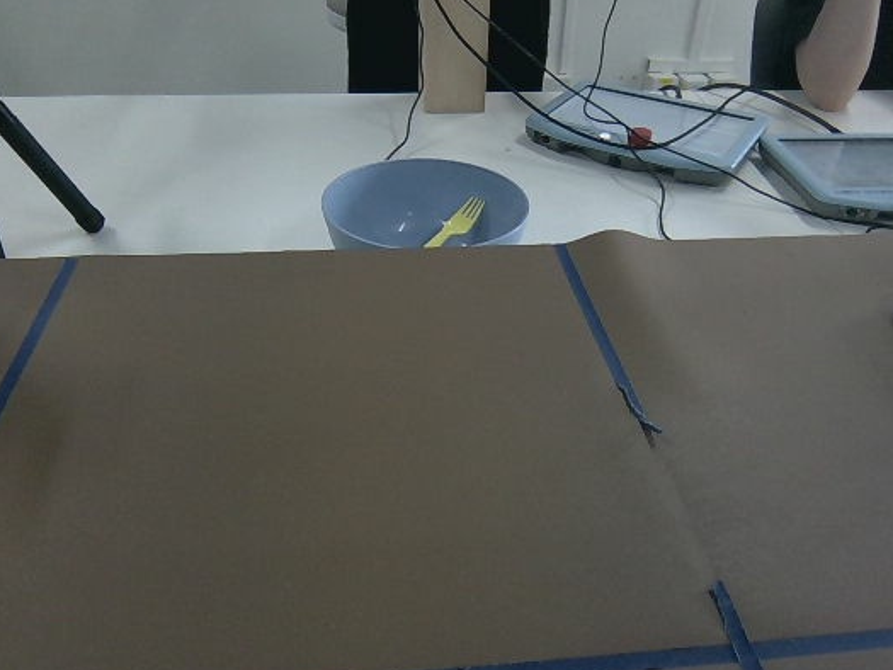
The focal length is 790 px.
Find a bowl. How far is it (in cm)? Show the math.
Position in the image: (395, 203)
Edges: (322, 205), (526, 199)
Span in the image = sqrt((526 - 322)^2 + (205 - 199)^2) = 204 px
Physical span: about 19.4 cm
Distance = focal length * physical span / span in the image = 790 * 19.4 / 204 = 75.1 cm
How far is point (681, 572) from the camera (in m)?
0.408
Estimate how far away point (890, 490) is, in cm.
46.1
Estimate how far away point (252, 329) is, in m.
0.559
